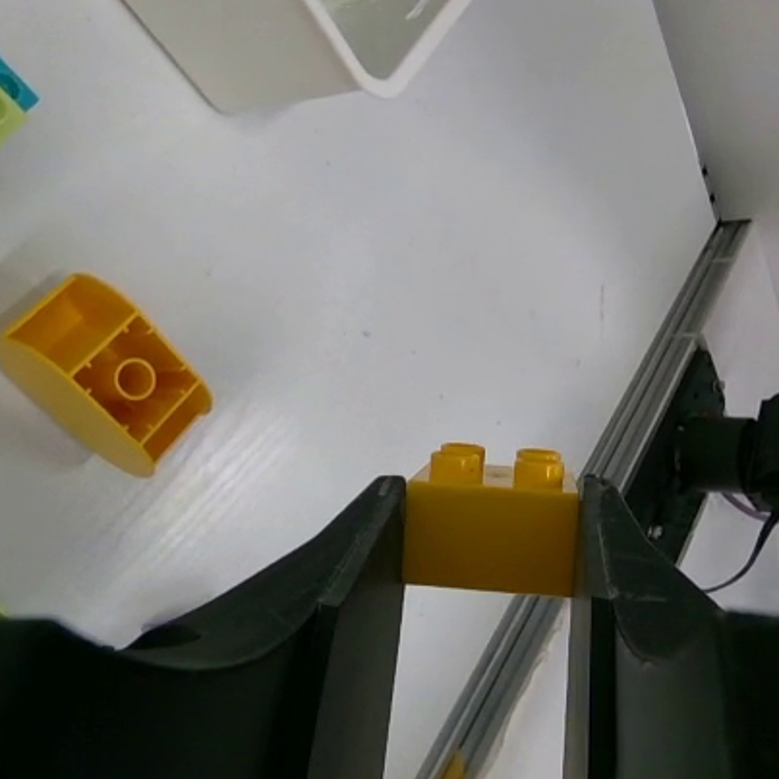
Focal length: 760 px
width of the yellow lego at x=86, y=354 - 2.3 inches
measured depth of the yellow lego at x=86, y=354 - 8.9 inches
